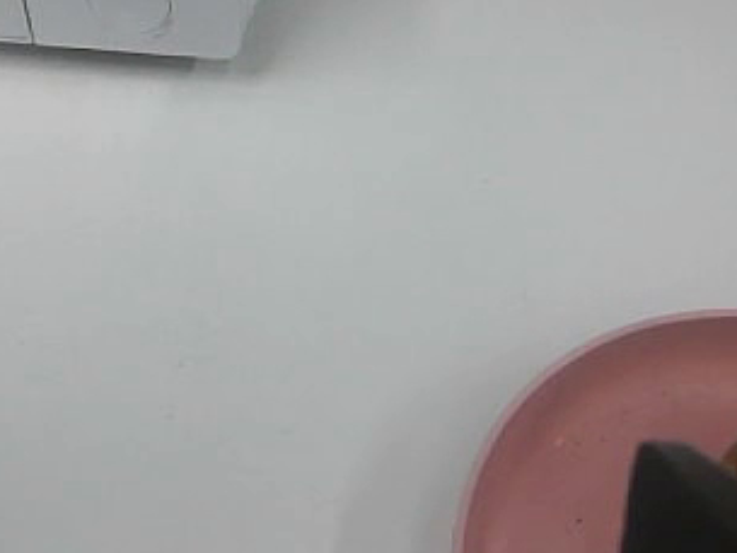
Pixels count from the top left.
Operator: Would the round pink plate near (588,539) be more than 70 centimetres from the camera in this shot? True or false?
Robot: False.
Operator: What distance separates the point at (76,153) from the camera, in cm? A rough figure will do. Spell it out.
Robot: Fifty centimetres.
Operator: I want to know how far the point at (610,51) is from the round pink plate near (588,539). Give it in cm. A rough figure will do. Spell it out.
Robot: Twenty-five centimetres.
Operator: Does the point at (610,51) lie farther from the camera than the point at (465,276)? True or false?
Robot: True.
Operator: Looking at this photo, is the point at (134,503) farther from the camera than the point at (117,78)? True or false?
Robot: False.
